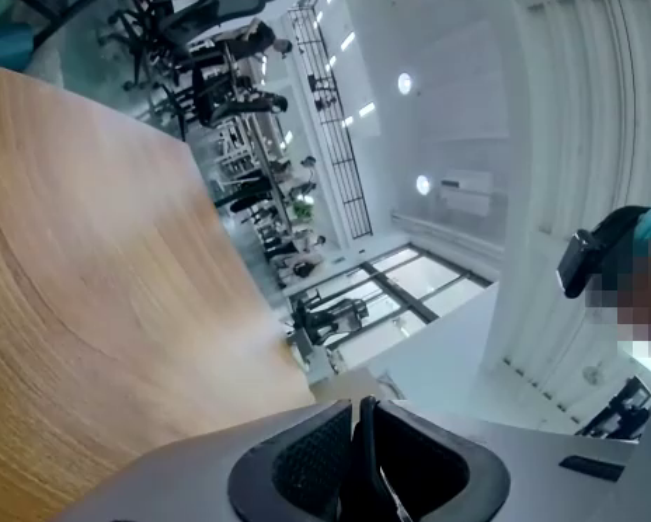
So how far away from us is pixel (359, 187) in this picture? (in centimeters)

686.3 centimeters.

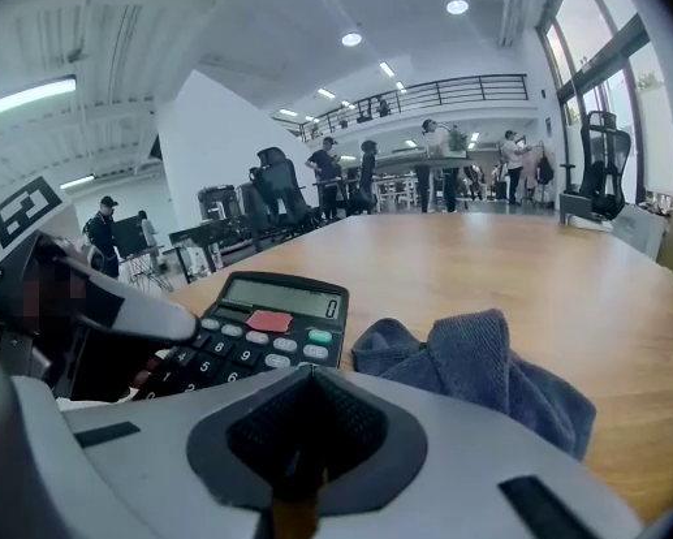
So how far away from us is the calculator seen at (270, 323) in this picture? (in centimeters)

13.8 centimeters.

